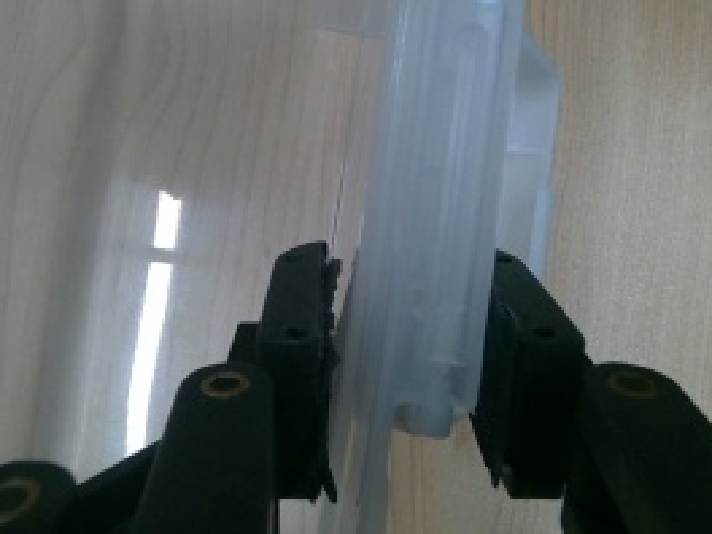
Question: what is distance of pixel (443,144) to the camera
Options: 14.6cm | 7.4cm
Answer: 7.4cm

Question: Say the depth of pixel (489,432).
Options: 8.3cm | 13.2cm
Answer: 8.3cm

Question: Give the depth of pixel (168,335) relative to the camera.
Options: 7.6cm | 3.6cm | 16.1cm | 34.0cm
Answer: 16.1cm

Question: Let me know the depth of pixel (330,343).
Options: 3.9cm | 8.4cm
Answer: 8.4cm

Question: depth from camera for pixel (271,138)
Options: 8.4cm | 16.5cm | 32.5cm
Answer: 16.5cm

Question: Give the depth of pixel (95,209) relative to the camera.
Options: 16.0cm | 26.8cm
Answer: 16.0cm

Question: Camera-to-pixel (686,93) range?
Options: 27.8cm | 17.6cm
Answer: 17.6cm

